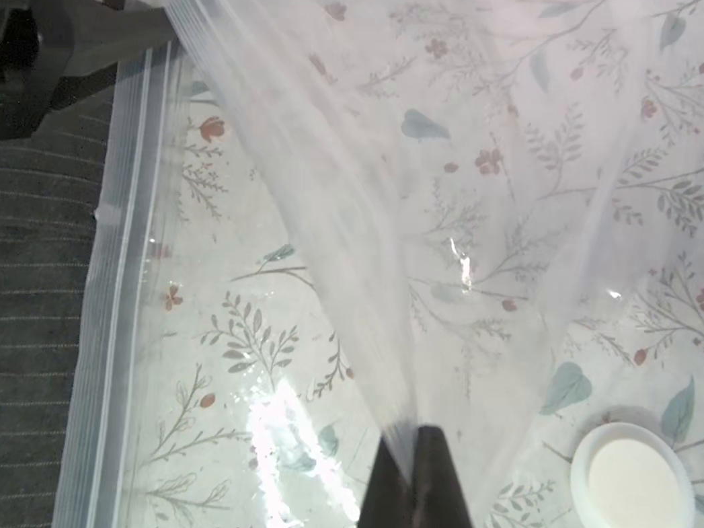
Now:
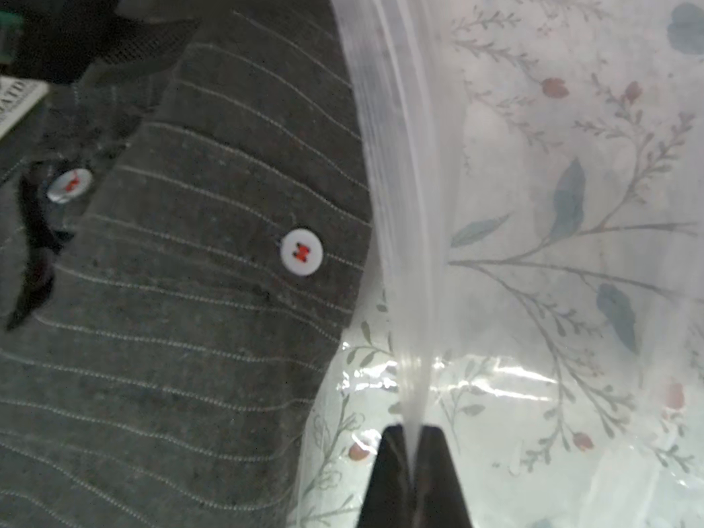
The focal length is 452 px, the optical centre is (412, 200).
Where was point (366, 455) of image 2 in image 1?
[212, 402]
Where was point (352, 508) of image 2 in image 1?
[201, 439]
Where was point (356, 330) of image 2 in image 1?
[207, 320]
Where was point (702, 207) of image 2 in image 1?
[420, 225]
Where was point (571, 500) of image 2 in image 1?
[344, 410]
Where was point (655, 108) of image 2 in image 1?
[393, 169]
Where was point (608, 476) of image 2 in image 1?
[366, 391]
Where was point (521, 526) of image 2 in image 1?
[312, 432]
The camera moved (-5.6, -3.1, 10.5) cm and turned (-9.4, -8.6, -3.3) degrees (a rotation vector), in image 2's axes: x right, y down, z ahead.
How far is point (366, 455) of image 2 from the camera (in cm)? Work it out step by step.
Match in image 1: (212, 402)
Lens distortion: small, but non-square pixels can throw off triangulation
Estimated depth ≈ 15.8 cm
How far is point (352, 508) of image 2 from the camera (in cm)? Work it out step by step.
Match in image 1: (201, 439)
Lens distortion: small, but non-square pixels can throw off triangulation
Estimated depth ≈ 15.7 cm
